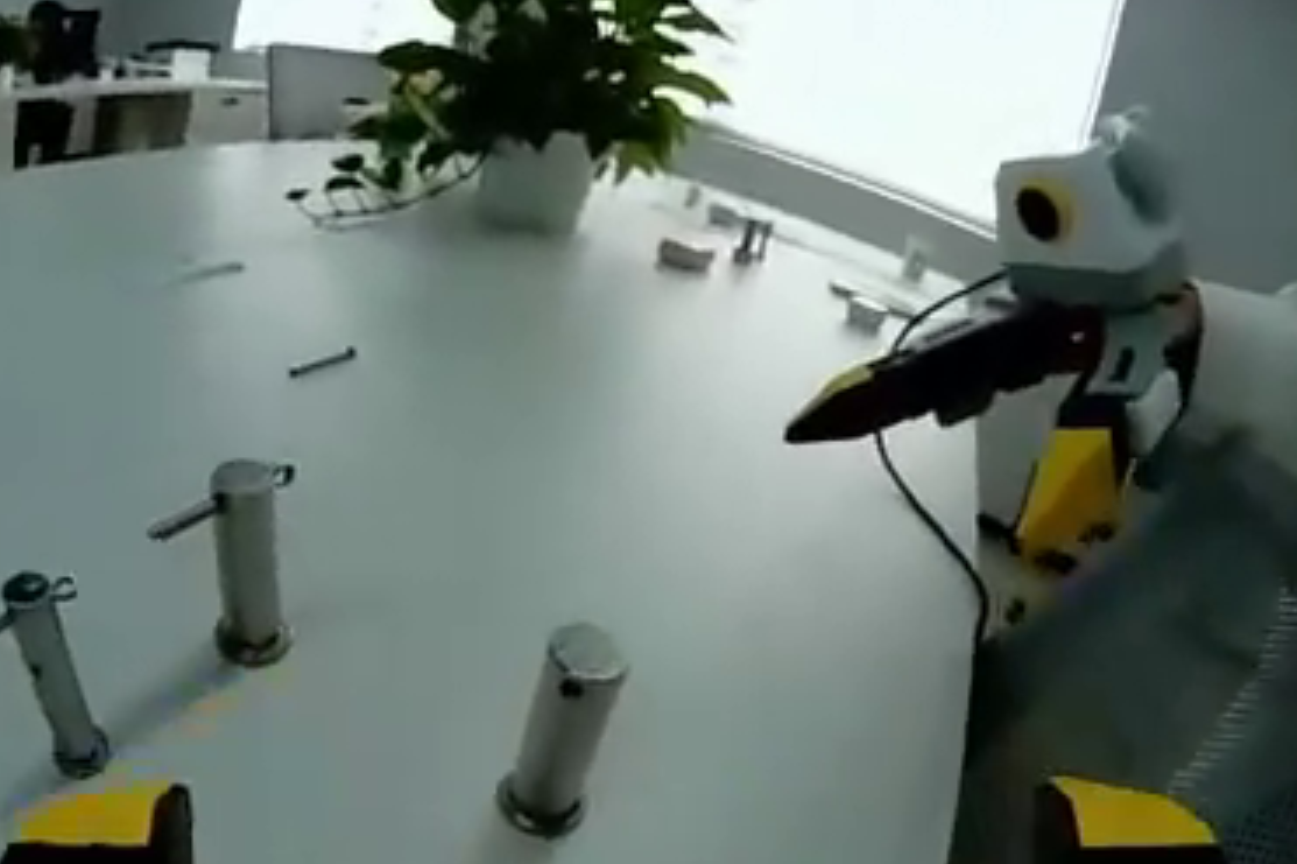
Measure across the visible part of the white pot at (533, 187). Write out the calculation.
Physical span ≈ 13.0 cm
Edge pixels: (480, 185), (589, 185)
Span in pixels = 589 - 480 = 109 px
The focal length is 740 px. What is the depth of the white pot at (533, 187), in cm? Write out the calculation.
Depth = focal length · physical span / span in pixels = 740 · 13.0 / 109 = 88.3 cm
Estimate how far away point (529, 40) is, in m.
0.736
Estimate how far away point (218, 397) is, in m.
0.351
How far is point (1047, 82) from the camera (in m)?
1.750
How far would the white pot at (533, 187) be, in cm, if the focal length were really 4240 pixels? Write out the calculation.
Depth = focal length · physical span / span in pixels = 4240 · 13.0 / 109 = 505.7 cm
